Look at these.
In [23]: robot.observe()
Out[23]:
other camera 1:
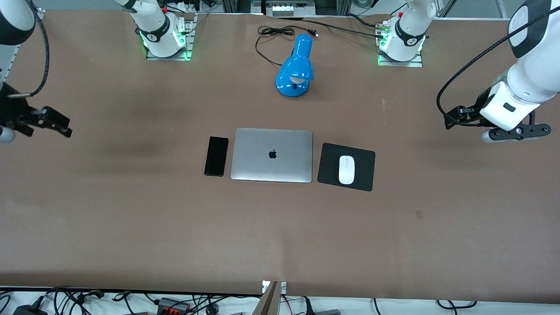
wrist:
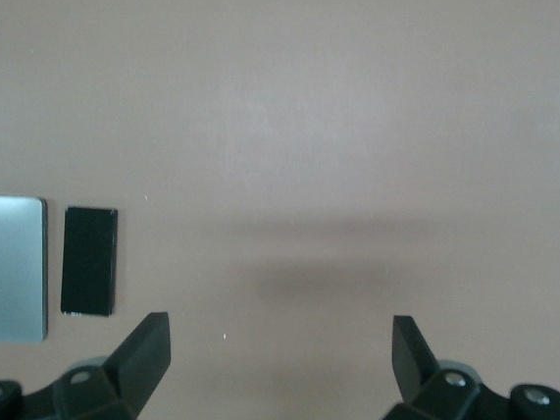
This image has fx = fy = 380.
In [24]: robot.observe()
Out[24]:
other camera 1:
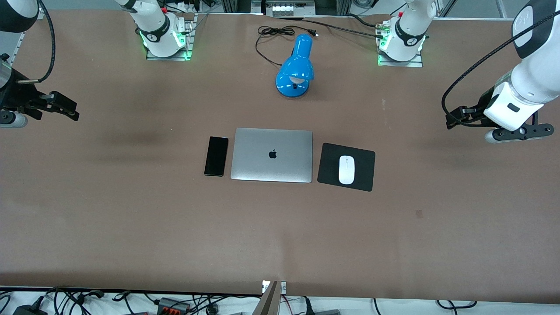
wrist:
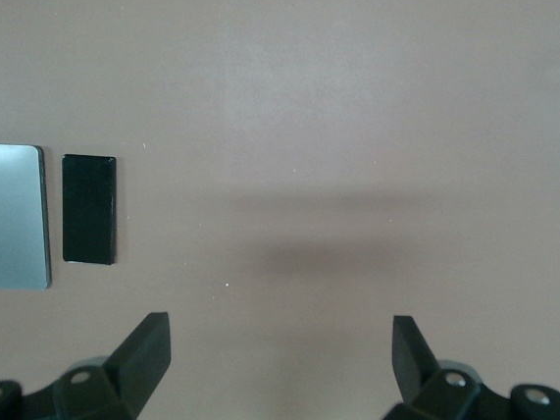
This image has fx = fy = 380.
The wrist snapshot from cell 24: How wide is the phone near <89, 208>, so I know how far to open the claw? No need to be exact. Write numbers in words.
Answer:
Seventy-five millimetres
